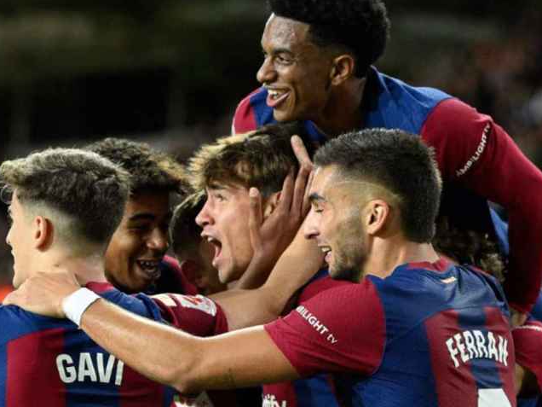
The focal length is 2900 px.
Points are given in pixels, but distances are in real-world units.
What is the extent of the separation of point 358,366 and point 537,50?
27.7m

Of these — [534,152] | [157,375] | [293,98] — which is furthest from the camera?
[534,152]

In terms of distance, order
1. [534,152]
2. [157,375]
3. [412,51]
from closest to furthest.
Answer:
1. [157,375]
2. [534,152]
3. [412,51]

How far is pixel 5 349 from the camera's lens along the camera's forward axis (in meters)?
7.71

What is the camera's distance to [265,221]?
903 centimetres

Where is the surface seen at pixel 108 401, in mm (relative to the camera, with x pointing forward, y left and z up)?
(7891, 442, -538)

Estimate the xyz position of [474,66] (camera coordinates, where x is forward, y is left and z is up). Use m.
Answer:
(36.73, -2.57, 1.73)

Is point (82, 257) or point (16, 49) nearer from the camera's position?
point (82, 257)

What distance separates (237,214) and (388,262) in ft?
4.14

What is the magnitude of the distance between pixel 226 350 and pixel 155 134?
41068 mm

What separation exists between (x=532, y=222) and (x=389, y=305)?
1.69m

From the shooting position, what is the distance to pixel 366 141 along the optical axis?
8009mm

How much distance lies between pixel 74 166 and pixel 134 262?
1637 millimetres

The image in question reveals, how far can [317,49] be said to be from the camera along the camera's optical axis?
9.21 metres

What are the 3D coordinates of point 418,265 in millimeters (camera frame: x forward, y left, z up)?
(7856, -398, -168)

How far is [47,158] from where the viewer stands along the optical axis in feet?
26.1

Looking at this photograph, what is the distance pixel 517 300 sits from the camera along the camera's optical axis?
9.52 metres

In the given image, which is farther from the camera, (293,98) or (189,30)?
(189,30)

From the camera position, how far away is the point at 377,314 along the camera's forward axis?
24.8ft

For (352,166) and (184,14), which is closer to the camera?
(352,166)

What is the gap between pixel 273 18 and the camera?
30.8ft

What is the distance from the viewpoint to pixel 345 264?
7922 millimetres

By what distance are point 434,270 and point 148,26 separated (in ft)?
127
